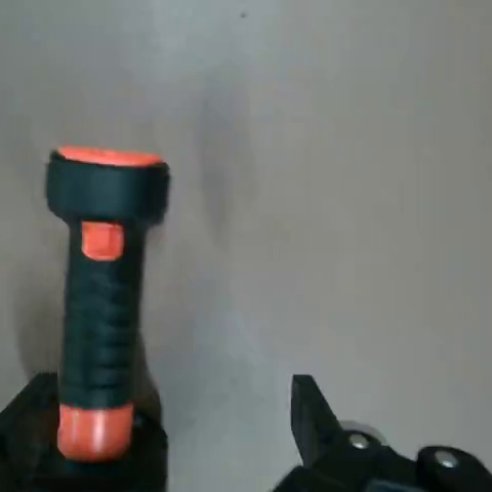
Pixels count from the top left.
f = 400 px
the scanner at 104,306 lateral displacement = left 29 millimetres
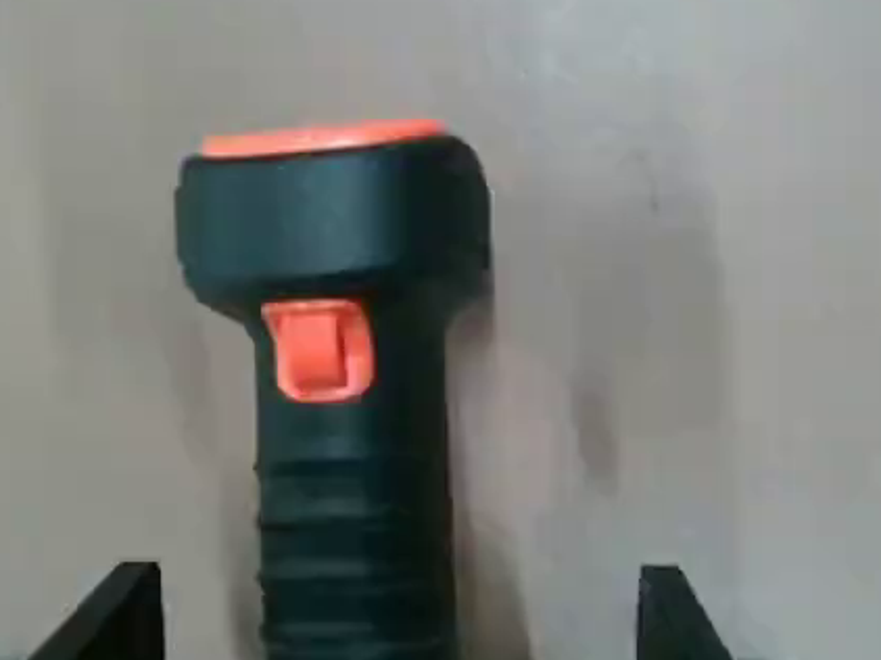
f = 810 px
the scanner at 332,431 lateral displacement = left 10 millimetres
